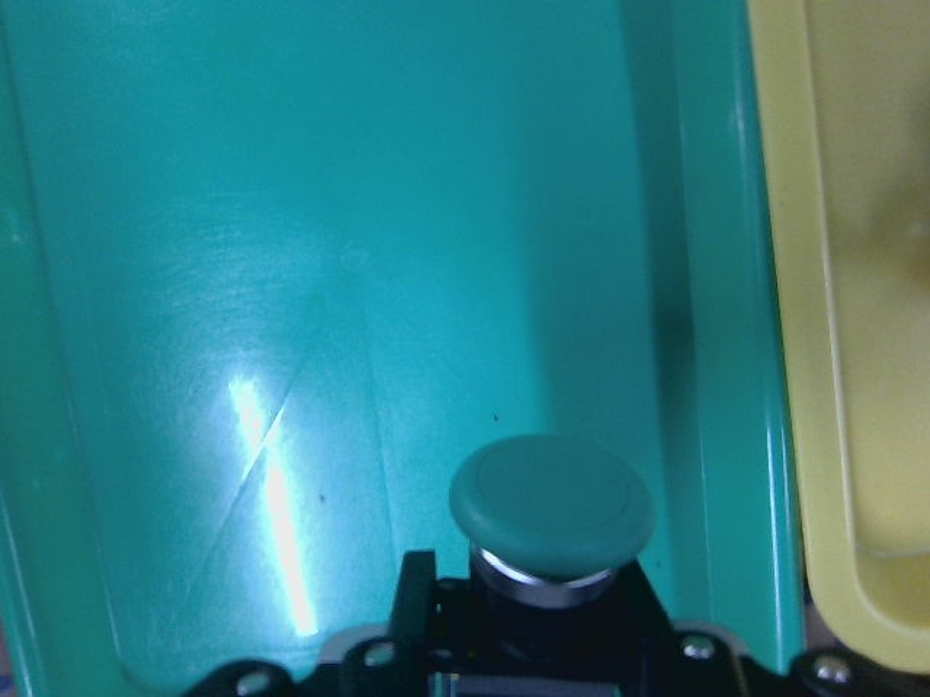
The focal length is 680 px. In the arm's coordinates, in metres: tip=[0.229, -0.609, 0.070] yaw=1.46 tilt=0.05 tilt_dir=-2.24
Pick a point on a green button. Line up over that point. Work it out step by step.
Green button: pixel (550, 504)
Where the gripper would land: (518, 593)
Offset right in the picture ≈ 0.006 m
Offset up in the picture ≈ 0.030 m
Picture right, in the arm's axes = (cos(yaw), sin(yaw)) = (cos(1.46), sin(1.46)) = (0.111, 0.994)
Picture up, in the arm's axes = (-sin(yaw), cos(yaw)) = (-0.994, 0.111)
Move = offset right × picture right + offset up × picture up = 0.006 × (0.111, 0.994) + 0.030 × (-0.994, 0.111) = (-0.029, 0.009) m
New position = tip + move = (0.229, -0.609) + (-0.029, 0.009) = (0.200, -0.600) m
Distance to move = √((-0.029)² + 0.009²) = 0.030 m
Lined up already (within 0.02 m)? 0.030 ≥ 0.02, so no
